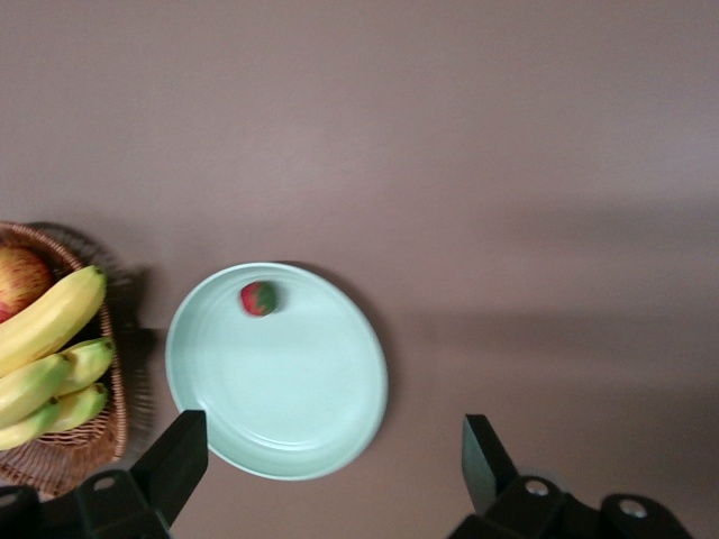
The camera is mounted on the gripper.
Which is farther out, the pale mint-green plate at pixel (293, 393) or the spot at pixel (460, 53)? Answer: pale mint-green plate at pixel (293, 393)
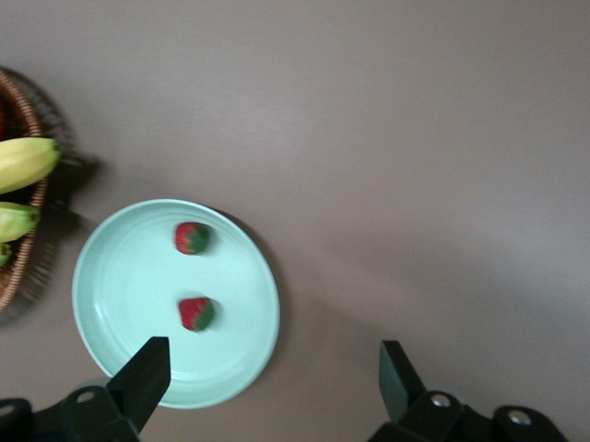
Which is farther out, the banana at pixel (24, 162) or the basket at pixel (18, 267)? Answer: basket
